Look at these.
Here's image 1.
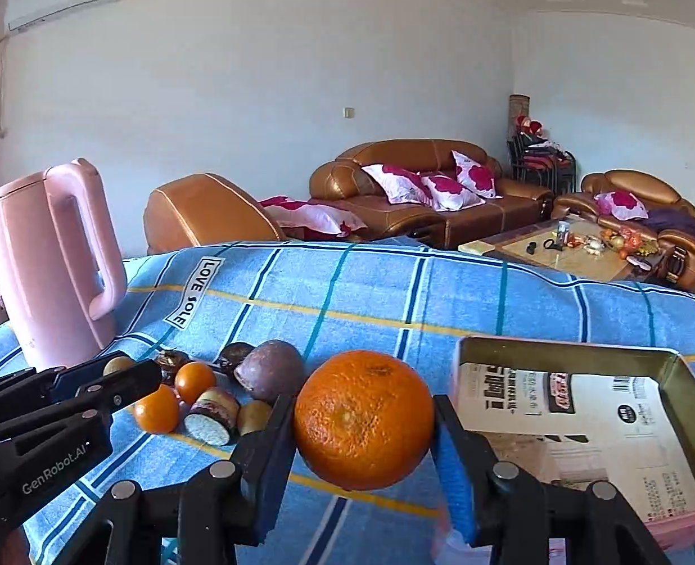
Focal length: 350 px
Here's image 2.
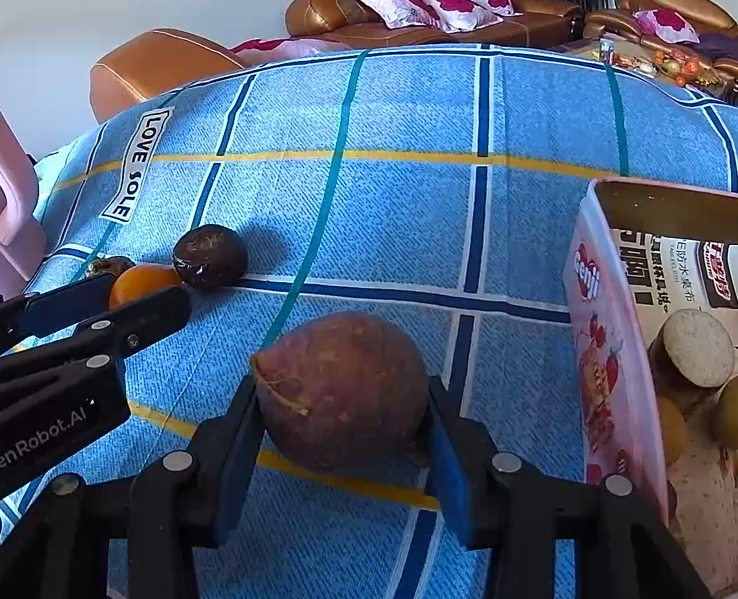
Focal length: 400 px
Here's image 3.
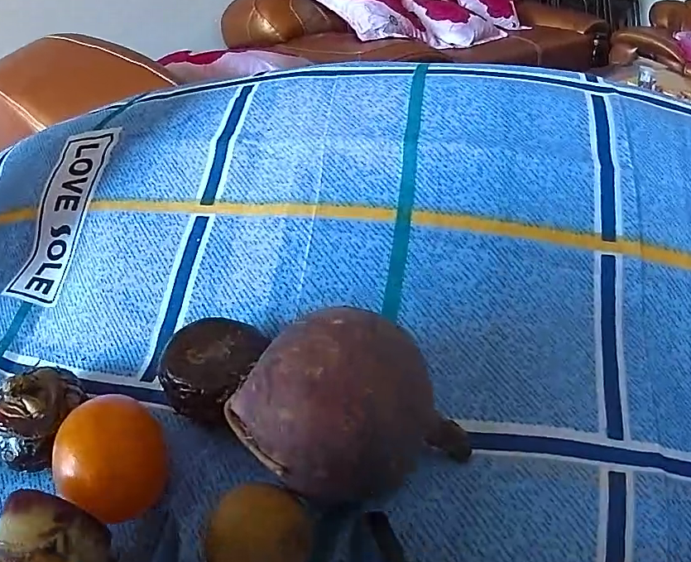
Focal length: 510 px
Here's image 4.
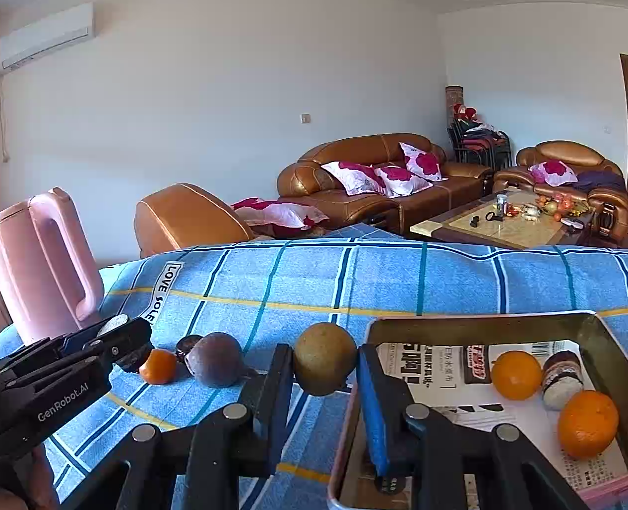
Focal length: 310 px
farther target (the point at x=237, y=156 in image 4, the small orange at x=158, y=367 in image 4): The point at x=237, y=156 in image 4
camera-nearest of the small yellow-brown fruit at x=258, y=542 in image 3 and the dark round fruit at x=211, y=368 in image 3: The small yellow-brown fruit
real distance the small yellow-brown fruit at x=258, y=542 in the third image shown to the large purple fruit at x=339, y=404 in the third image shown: 0.1 feet
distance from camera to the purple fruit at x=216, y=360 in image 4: 0.7 feet
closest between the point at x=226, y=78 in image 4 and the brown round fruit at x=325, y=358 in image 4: The brown round fruit at x=325, y=358 in image 4
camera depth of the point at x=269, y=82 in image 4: 7.6 feet
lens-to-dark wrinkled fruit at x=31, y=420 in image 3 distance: 0.4 feet
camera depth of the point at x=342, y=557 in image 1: 0.4 feet
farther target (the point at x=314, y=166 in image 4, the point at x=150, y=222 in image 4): The point at x=314, y=166 in image 4
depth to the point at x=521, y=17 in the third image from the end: 6.6 feet
